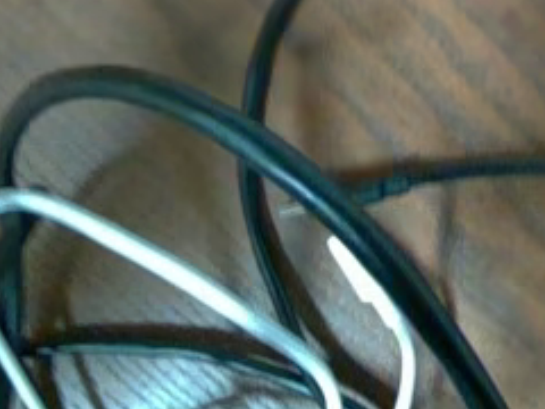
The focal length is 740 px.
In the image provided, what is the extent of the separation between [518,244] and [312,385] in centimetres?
6.3

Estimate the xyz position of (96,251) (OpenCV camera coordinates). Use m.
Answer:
(-0.046, 0.013, 0.198)

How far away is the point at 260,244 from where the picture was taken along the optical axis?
0.19m

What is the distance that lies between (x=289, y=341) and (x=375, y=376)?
0.03 metres

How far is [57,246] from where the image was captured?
0.20 metres

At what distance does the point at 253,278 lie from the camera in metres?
0.19

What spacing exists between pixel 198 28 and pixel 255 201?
4.6 cm

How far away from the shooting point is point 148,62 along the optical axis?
7.58 inches

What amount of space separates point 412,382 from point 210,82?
91mm

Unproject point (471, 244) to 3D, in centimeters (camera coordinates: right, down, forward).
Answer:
(4.9, 1.0, 17.9)

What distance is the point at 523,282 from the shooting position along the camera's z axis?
6.99 inches

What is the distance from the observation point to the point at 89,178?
0.646ft

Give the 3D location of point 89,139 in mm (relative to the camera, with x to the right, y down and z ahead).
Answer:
(-47, -16, 196)

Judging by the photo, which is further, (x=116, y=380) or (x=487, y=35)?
(x=116, y=380)

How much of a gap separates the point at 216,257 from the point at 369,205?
4.1cm

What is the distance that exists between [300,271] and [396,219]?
2.8 cm

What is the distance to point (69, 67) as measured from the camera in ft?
0.65

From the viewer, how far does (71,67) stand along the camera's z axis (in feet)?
0.61

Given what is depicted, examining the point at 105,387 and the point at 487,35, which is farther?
the point at 105,387

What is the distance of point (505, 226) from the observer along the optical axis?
0.583 feet
